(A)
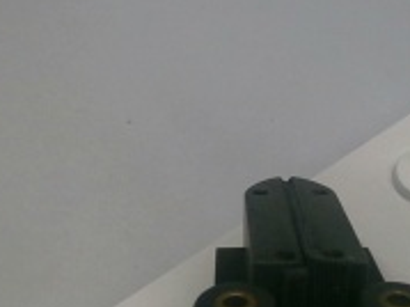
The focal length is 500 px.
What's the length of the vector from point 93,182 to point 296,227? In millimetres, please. 93mm
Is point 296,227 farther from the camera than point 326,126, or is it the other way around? point 326,126
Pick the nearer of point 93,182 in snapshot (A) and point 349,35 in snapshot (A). point 93,182 in snapshot (A)
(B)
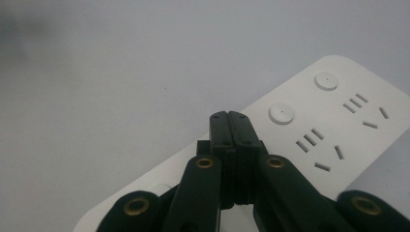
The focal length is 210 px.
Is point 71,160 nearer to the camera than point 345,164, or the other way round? point 345,164
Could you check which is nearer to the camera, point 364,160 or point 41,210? point 364,160
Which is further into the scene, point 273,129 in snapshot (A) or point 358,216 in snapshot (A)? point 273,129 in snapshot (A)
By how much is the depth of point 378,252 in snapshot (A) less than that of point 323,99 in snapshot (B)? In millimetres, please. 26mm
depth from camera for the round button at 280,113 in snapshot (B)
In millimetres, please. 125mm
